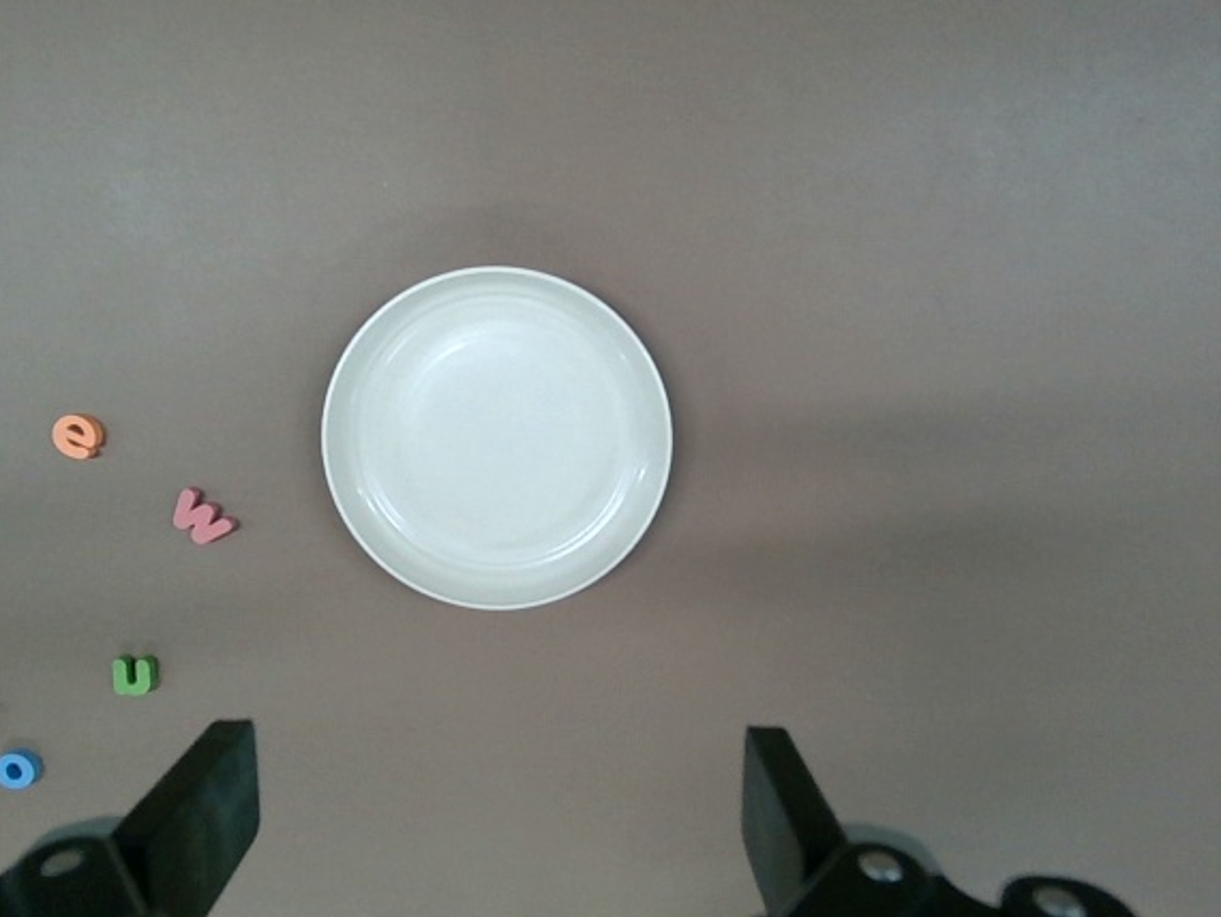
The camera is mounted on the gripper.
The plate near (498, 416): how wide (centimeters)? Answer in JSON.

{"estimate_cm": 19.9}

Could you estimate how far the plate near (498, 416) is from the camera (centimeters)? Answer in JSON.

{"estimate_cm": 48.8}

